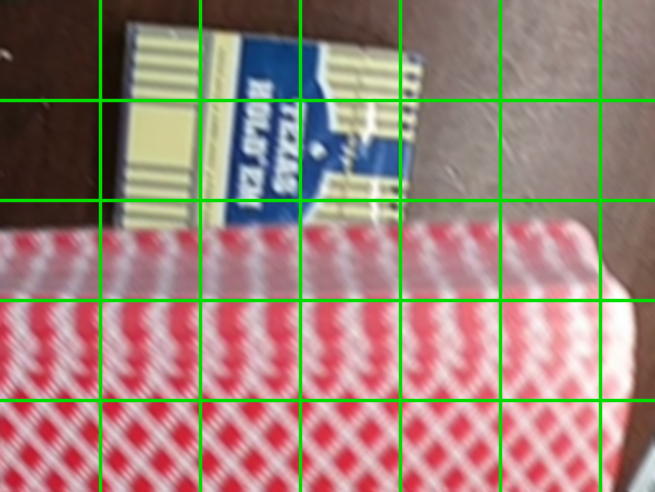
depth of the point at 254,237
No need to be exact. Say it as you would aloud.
Seven centimetres.
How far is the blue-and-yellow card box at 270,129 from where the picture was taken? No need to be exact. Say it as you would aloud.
Twenty-two centimetres.
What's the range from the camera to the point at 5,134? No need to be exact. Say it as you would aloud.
Twenty-three centimetres.
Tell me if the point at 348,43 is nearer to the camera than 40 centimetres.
Yes.
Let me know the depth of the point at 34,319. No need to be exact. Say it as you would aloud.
Six centimetres.
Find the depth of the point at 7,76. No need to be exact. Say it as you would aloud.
Twenty-three centimetres.
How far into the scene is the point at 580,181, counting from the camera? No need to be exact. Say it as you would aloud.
Twenty-six centimetres.
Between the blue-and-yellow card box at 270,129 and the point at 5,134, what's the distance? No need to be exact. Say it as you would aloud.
Nine centimetres.
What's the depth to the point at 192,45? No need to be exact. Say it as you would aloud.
Twenty-one centimetres.
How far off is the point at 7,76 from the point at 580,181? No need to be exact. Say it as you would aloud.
Twenty centimetres.
